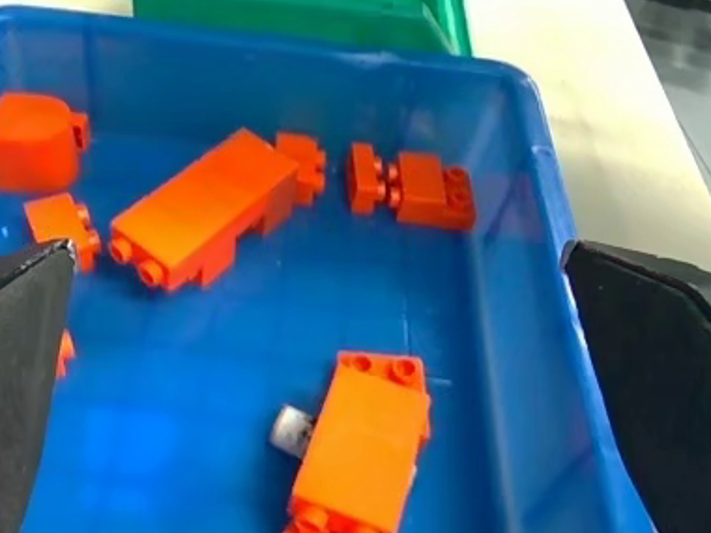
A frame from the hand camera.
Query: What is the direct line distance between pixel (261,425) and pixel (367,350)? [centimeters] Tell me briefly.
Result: Roughly 5cm in a straight line.
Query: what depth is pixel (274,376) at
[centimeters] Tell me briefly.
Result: I'd say 25cm.
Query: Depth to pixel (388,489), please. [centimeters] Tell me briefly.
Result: It's roughly 20cm from the lens.
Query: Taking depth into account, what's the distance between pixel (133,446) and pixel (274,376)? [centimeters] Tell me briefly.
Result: Around 5cm.
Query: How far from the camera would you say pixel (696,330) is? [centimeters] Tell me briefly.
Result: Maybe 8cm.
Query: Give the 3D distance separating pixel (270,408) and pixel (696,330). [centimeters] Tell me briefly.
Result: 18cm or so.
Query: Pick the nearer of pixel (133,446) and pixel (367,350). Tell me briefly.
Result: Pixel (133,446) is closest.
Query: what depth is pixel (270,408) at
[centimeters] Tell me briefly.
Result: The camera is 24cm from pixel (270,408).
